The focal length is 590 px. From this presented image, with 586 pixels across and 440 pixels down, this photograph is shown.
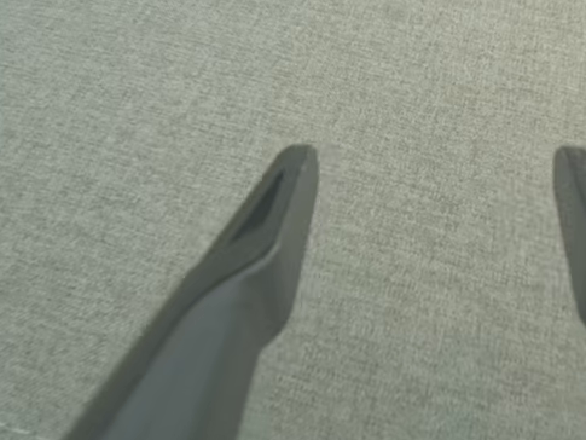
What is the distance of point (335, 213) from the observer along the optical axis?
165 mm

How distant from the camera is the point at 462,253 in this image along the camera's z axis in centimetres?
15.7

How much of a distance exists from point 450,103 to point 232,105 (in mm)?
67

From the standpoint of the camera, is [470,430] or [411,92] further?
[411,92]

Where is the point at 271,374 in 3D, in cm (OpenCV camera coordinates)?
(-0.4, 3.6, 15.2)

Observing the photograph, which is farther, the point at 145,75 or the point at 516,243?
the point at 145,75

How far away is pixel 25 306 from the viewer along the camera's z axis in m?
0.165

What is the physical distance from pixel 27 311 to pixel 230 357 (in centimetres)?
10.0

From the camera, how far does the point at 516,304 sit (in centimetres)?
15.0

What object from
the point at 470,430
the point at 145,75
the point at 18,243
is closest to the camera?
the point at 470,430

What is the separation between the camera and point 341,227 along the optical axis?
163 millimetres

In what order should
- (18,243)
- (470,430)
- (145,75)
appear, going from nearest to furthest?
(470,430)
(18,243)
(145,75)

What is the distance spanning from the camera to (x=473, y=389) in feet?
0.475

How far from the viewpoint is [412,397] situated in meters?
0.146

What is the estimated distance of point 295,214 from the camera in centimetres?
9.6

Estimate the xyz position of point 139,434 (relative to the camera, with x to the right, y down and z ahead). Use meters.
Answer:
(-0.016, 0.022, 0.071)

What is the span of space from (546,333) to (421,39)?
0.344 feet

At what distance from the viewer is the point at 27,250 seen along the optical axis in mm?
171

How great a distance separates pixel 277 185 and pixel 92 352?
0.272ft

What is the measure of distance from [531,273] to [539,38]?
9.0 cm

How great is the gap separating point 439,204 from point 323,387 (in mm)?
57

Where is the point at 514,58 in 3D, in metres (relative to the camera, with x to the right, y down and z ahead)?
(0.075, -0.054, 0.186)

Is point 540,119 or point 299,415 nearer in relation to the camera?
point 299,415
